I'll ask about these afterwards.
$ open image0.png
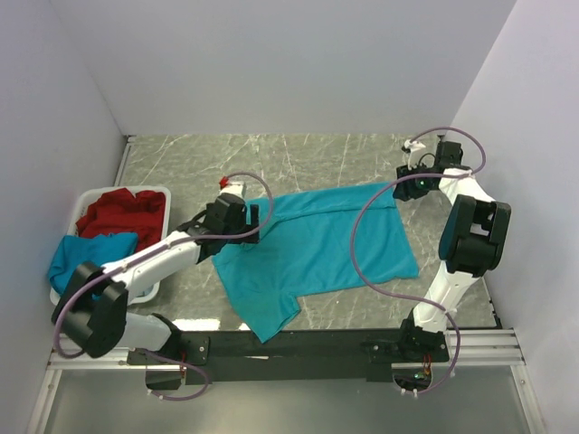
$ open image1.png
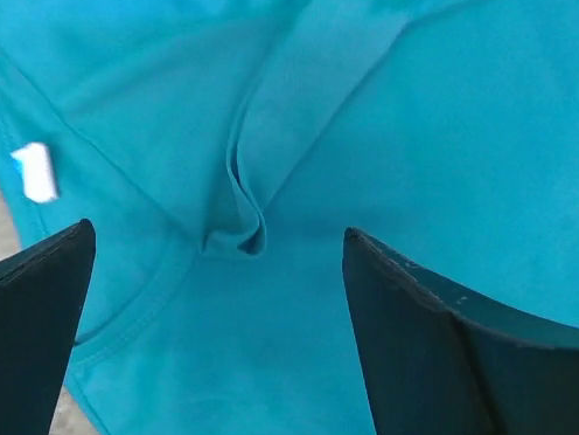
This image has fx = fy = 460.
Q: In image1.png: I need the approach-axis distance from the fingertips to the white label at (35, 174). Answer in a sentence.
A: The along-axis distance from the fingertips to the white label at (35, 174) works out to 55 mm.
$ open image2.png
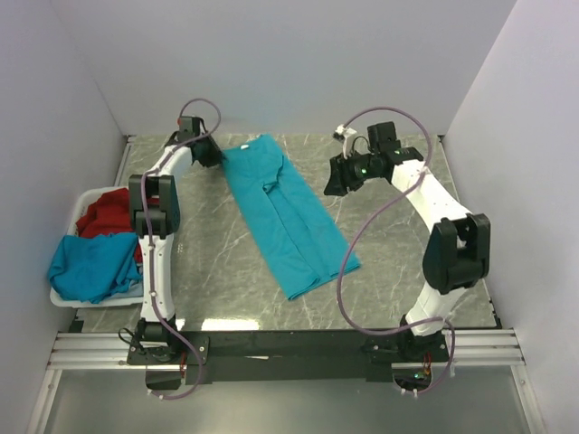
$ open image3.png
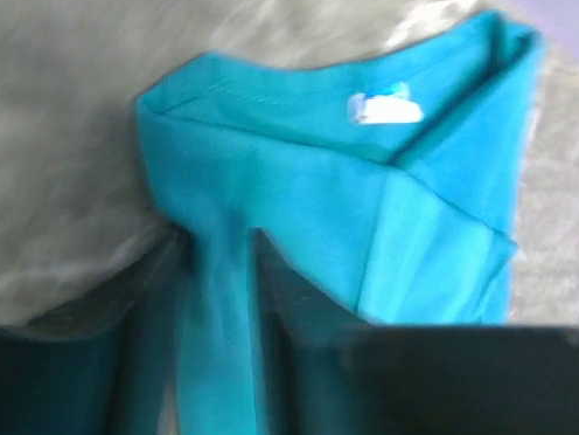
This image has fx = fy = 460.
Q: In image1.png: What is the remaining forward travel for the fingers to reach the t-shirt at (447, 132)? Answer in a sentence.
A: Counting only the direction the gripper points, the t-shirt at (447, 132) is ahead of the jaw tips by 90 mm.
